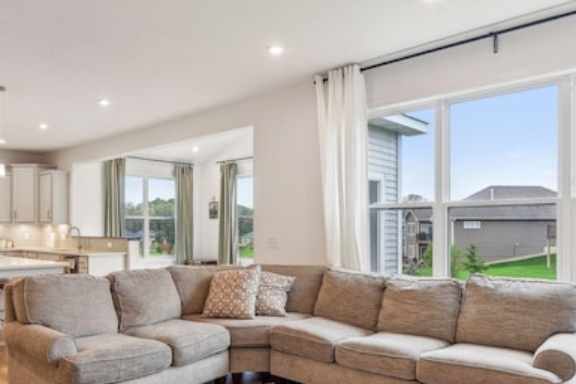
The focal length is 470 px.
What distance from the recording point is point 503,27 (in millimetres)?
3792

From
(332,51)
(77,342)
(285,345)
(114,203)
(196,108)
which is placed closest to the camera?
(77,342)

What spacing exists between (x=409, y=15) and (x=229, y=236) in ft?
19.3

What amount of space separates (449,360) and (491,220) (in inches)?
63.5

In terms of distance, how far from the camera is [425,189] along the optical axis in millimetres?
4392

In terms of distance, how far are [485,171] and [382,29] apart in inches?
56.8

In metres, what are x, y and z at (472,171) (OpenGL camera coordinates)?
(1.54, 0.16, -4.16)

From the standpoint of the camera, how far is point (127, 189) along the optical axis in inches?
348

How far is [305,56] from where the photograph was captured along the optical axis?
14.0 ft

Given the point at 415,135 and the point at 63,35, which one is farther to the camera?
the point at 415,135

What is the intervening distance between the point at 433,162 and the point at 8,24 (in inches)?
141

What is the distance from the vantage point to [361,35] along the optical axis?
3.85 metres

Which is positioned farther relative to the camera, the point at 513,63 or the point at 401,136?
the point at 401,136

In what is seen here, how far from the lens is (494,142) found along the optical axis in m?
4.07

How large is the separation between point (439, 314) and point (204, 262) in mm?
6348

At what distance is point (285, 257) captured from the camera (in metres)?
5.04

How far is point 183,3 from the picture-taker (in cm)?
319

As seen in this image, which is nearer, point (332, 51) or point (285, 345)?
point (285, 345)

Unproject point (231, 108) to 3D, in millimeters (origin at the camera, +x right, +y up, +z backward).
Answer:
(-690, 980, -5679)

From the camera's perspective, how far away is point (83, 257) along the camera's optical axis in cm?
652

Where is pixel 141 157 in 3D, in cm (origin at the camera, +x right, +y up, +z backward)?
(-281, 64, -888)

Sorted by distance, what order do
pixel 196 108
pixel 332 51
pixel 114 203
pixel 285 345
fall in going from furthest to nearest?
pixel 114 203 > pixel 196 108 > pixel 332 51 > pixel 285 345

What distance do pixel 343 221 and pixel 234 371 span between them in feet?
5.61
